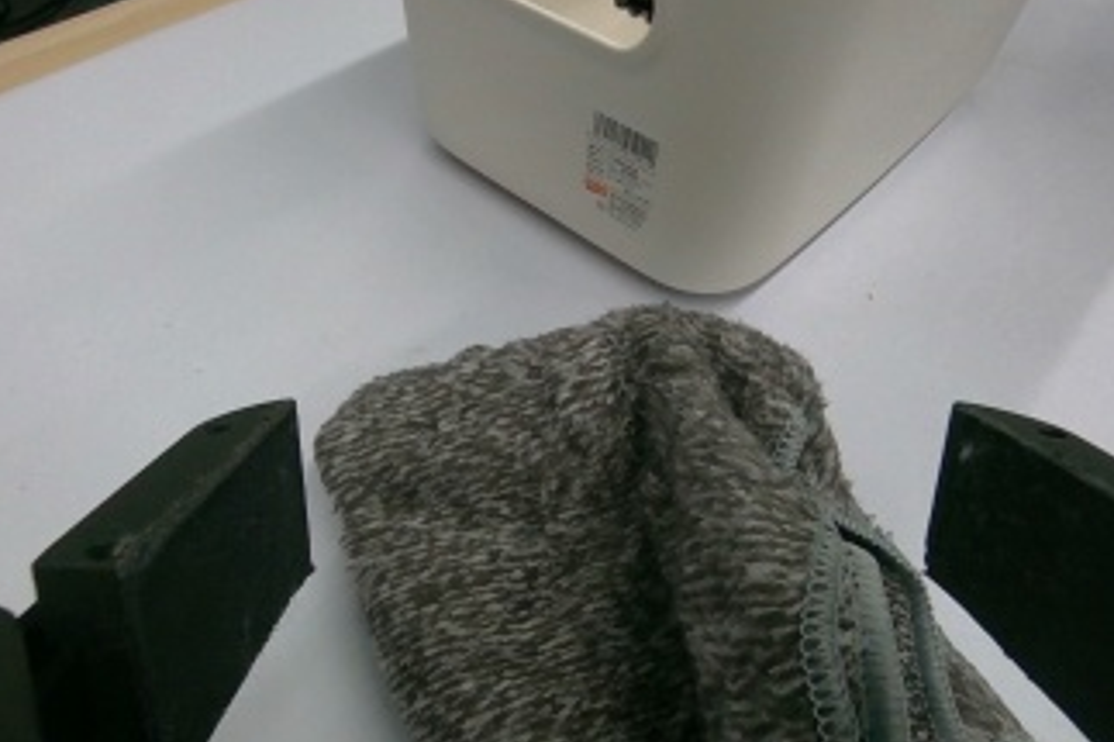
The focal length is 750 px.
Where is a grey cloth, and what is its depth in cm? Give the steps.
Position in the image: (632, 543)
Endpoints: (380, 671), (870, 517)
Size in the image = √((870 - 380)² + (671 - 517)²) = 514 px
Actual size ≈ 11.9 cm
Distance = focal length · actual size / size in the image = 750 · 11.9 / 514 = 17.4 cm
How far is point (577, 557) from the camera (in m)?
0.178
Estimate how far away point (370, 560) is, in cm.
18.2
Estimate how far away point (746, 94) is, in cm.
20.3
